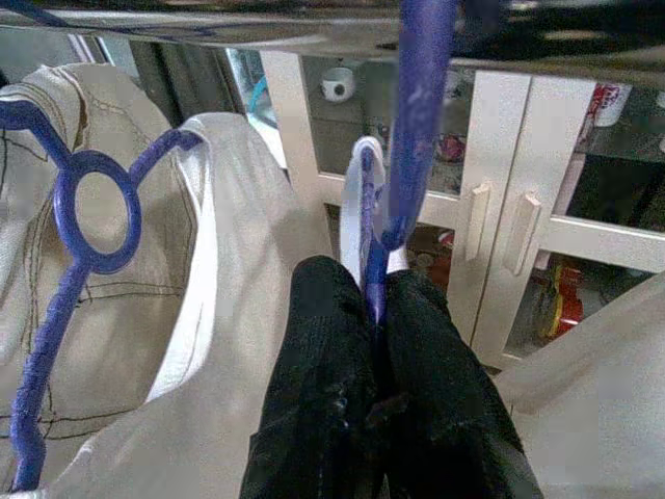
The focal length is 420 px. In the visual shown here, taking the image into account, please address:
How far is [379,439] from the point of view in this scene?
0.204ft

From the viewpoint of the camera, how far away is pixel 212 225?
22.6cm

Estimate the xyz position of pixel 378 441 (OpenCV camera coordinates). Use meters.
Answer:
(0.007, 0.028, 0.062)

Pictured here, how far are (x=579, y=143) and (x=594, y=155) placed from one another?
2.8cm

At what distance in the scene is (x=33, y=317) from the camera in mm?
163

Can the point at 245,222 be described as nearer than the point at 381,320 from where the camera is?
No

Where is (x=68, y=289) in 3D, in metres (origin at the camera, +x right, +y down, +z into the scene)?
(-0.091, 0.014, 0.146)

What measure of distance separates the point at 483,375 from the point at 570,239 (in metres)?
0.607

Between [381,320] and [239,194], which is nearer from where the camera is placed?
[381,320]

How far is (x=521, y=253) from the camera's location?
0.631 meters

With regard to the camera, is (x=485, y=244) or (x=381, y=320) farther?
(x=485, y=244)

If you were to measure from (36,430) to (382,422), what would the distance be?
12.6cm

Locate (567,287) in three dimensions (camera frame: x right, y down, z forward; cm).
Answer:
(41.2, 6.9, 74.0)

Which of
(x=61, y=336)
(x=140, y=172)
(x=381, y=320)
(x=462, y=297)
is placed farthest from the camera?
(x=462, y=297)

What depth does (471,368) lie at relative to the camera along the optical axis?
65mm

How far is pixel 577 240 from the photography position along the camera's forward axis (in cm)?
58.7

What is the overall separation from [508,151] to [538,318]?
1.357 feet

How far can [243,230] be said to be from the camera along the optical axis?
264mm

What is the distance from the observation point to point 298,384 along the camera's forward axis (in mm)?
61

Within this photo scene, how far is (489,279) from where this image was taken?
0.702 meters

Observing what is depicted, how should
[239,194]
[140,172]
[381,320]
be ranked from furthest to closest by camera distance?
[239,194] → [140,172] → [381,320]

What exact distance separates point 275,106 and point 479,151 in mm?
329

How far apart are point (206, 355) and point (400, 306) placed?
0.149 meters
